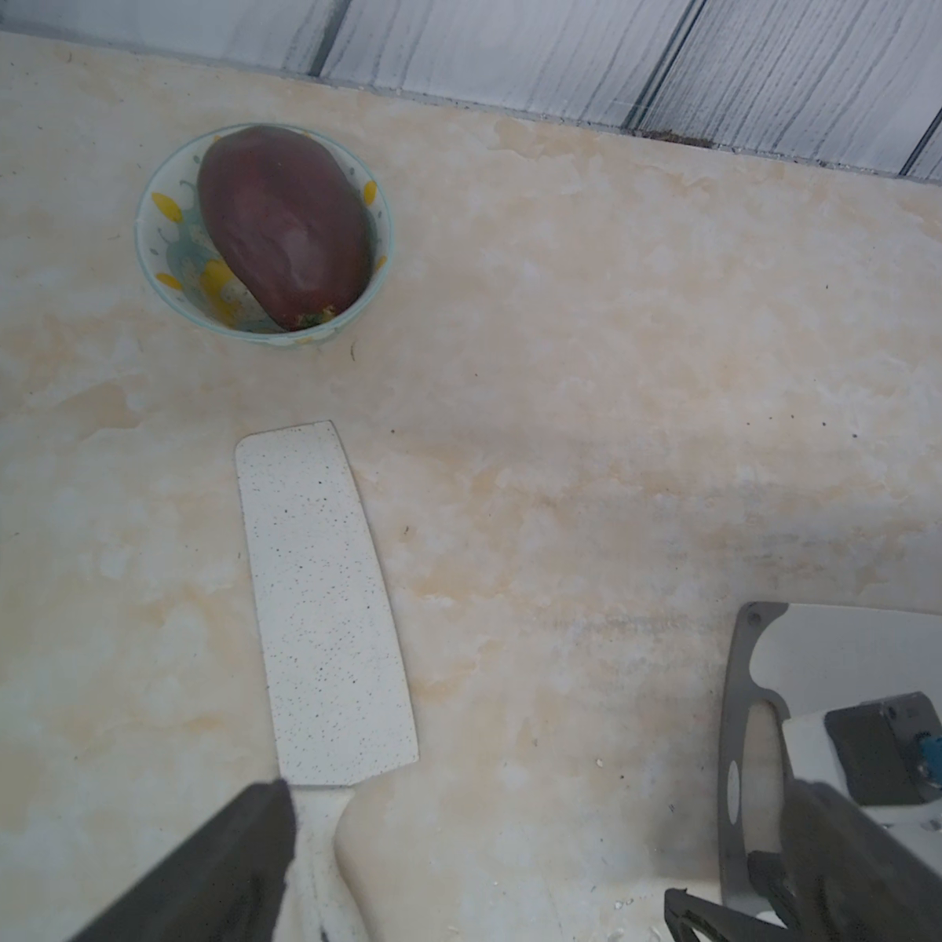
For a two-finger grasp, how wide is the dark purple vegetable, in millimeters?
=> around 68 mm
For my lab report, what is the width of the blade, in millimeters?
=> around 64 mm
